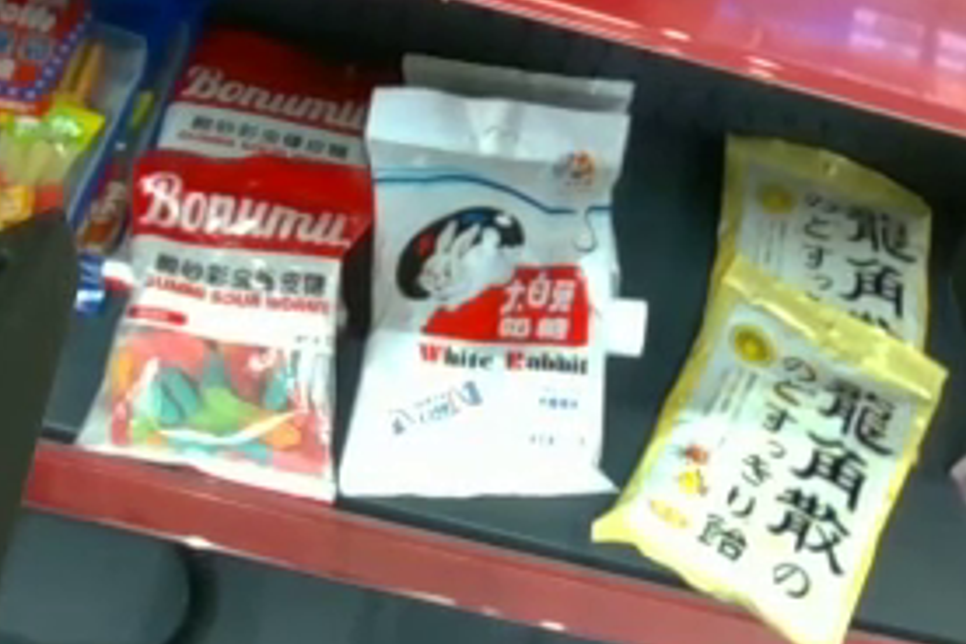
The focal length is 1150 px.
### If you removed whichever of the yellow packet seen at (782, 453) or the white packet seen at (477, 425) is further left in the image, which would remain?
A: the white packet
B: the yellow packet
B

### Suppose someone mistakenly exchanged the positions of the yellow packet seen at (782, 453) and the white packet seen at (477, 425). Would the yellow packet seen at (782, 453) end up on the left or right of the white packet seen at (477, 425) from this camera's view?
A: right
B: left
B

